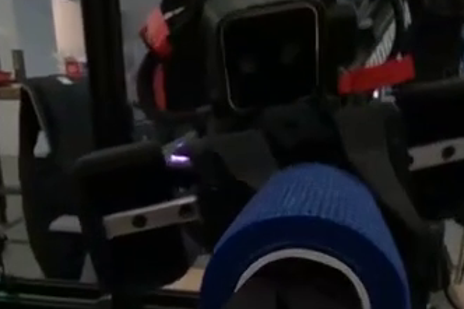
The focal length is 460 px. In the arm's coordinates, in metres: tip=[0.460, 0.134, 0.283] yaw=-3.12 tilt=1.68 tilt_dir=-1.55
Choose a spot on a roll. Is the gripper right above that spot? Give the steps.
Roll: at (316, 230)
Where the gripper would land: (271, 287)
Offset right in the image ≈ 0.010 m
Offset up in the image ≈ -0.005 m, ignoring height (the point only appears above the landing spot because of the viewpoint)
Image right, in the arm's axes = (cos(yaw), sin(yaw)) = (cos(-3.12), sin(-3.12)) = (-1.000, -0.022)
Image up, in the arm's axes = (-sin(yaw), cos(yaw)) = (0.022, -1.000)
Move = offset right · image right + offset up · image up = 0.010 · (-1.000, -0.022) + (-0.005) · (0.022, -1.000) = (-0.010, 0.005) m
Target = tip + move = (0.460, 0.134) + (-0.010, 0.005) = (0.450, 0.139) m
Distance to move = √((-0.010)² + 0.005²) = 0.011 m
Lined up (within 0.02 m)? 0.011 < 0.02, so yes
